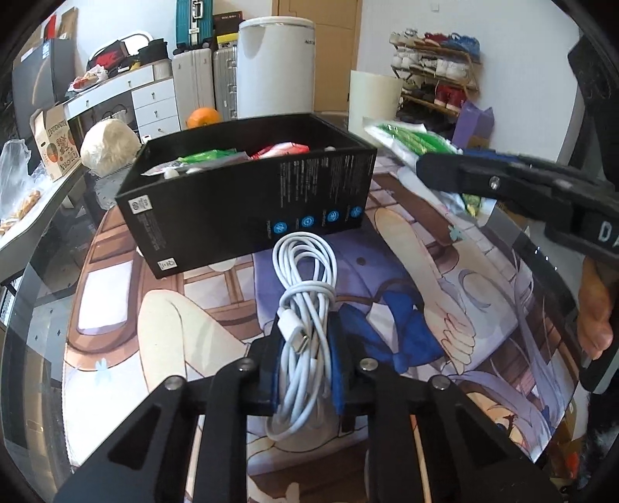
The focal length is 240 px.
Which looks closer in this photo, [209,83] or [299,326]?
[299,326]

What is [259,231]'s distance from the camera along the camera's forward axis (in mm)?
163

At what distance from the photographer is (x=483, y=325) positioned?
0.453 feet

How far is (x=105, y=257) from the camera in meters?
0.164

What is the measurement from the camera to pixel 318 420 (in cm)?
9.7

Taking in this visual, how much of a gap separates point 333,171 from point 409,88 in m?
1.799

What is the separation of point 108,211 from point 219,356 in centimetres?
24.8

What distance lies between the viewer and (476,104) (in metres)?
1.028

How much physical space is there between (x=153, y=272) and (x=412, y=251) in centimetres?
20.8

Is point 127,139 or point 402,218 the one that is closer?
point 402,218

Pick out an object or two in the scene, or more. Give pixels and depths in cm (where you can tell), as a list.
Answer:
- white charging cable [304,294]
- black box [248,201]: 14.3 cm

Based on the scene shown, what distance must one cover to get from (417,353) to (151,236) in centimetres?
18.2

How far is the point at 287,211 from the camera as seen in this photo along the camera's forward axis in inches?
6.36

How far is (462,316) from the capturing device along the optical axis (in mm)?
145

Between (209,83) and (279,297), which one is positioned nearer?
(279,297)

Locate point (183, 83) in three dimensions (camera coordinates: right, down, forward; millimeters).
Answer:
(-908, -1260, 1203)

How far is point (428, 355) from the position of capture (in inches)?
4.95

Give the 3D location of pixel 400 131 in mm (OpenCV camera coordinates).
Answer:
(48, -65, 104)
